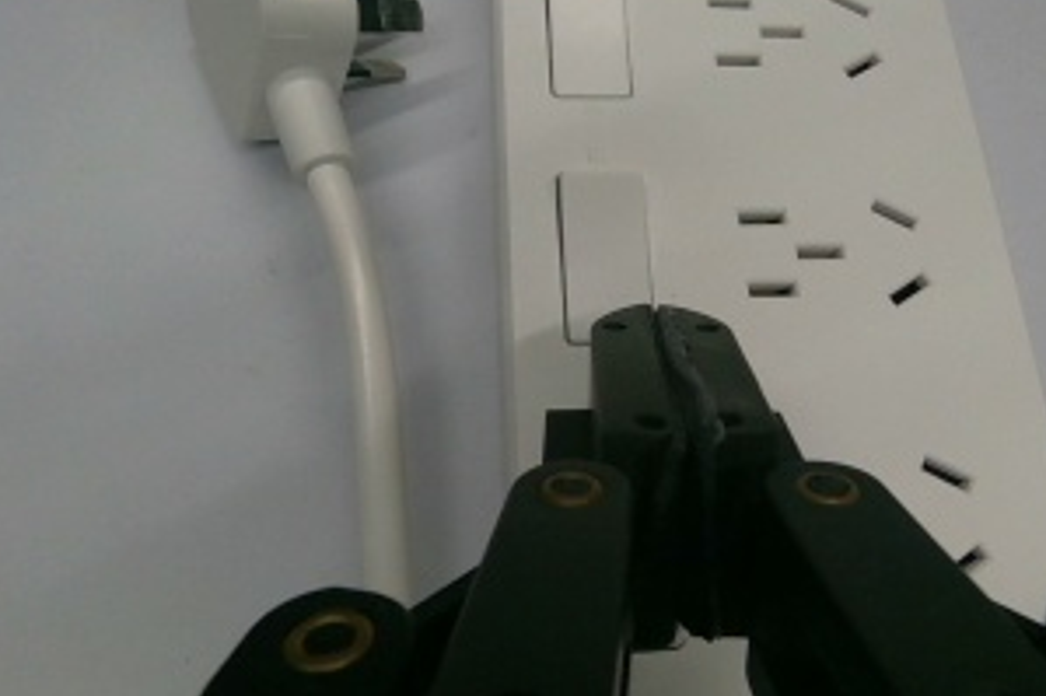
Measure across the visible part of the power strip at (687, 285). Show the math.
True size ≈ 8.4 cm
Endpoints: (509, 290), (1012, 276)
Apparent size = √((1012 - 509)² + (290 - 276)²) = 503 px
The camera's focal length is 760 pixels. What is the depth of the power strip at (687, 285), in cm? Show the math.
Distance = focal length · true size / apparent size = 760 · 8.4 / 503 = 12.7 cm
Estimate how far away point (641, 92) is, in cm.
13.1
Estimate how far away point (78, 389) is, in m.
0.129
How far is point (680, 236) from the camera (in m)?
0.123
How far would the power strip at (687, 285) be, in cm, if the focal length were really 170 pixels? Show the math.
Distance = focal length · true size / apparent size = 170 · 8.4 / 503 = 2.8 cm
